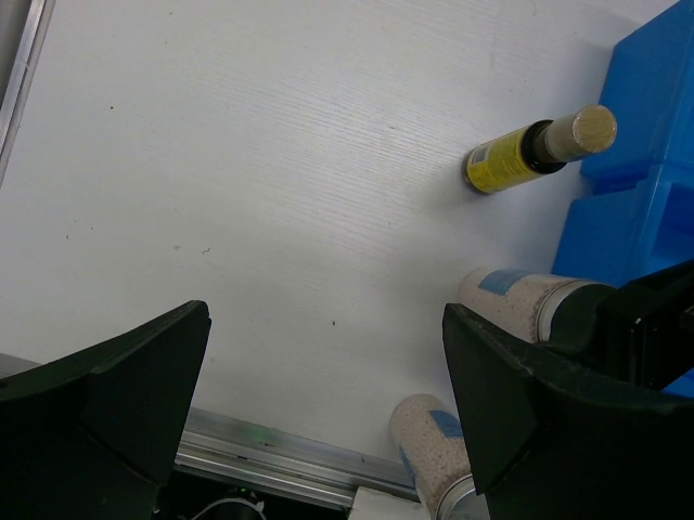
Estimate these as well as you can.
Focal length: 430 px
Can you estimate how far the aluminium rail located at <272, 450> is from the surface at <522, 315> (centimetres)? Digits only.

26.2

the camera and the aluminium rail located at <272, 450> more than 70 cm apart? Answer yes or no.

No

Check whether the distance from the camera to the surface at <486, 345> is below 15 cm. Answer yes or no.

Yes

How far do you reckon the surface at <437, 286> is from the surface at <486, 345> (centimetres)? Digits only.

29.2

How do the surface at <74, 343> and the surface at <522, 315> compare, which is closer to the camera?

surface at <522, 315>

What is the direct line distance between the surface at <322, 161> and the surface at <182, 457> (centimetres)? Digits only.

29.7

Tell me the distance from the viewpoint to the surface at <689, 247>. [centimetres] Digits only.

40.5

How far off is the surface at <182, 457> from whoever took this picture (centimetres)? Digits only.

38.5

